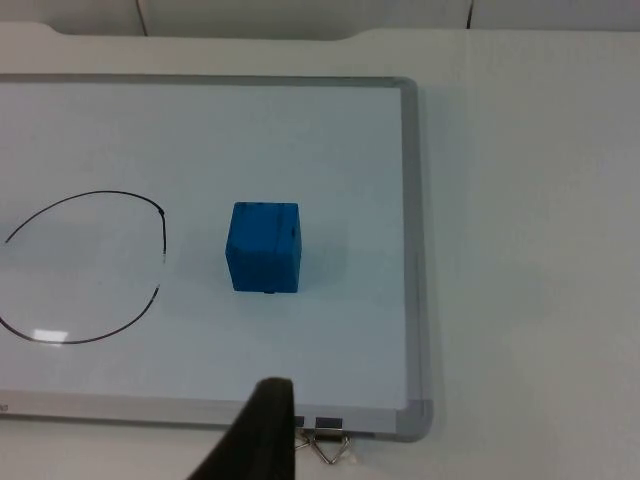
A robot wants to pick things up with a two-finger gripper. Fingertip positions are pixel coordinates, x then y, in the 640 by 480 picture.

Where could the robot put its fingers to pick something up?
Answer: [[220, 252], [312, 253]]

